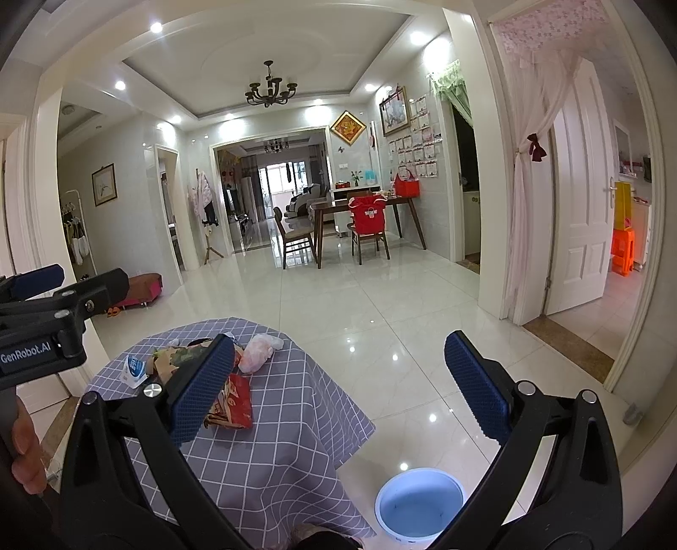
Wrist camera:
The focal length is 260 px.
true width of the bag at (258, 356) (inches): 2
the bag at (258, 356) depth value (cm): 42
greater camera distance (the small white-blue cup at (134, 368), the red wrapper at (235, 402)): small white-blue cup
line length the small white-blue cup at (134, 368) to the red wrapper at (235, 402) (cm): 31
